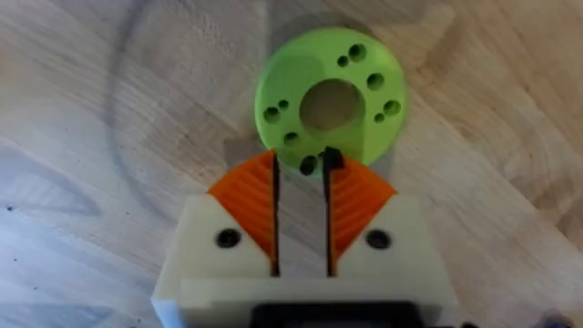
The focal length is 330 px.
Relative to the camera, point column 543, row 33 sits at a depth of 21.6 centimeters.
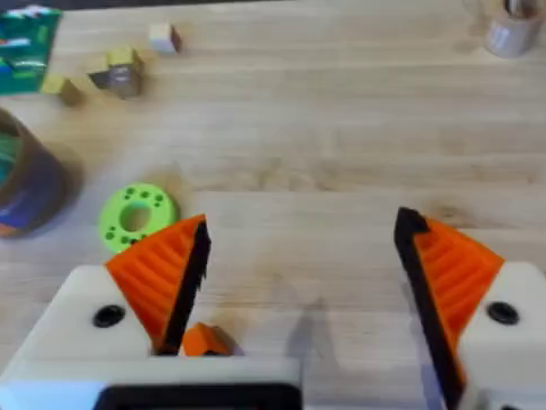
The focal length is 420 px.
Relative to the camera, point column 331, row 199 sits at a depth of 49.7 centimeters.
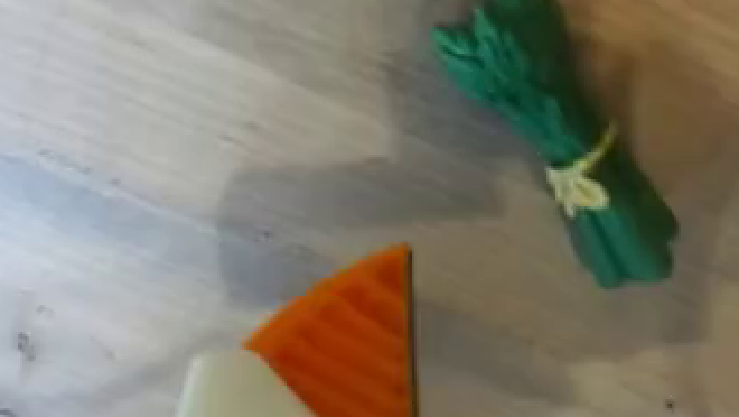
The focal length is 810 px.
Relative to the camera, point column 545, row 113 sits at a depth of 23.9 centimeters.
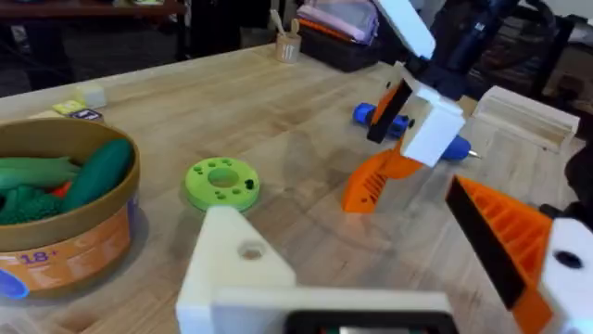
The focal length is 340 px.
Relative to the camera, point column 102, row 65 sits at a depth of 255.7 centimeters.
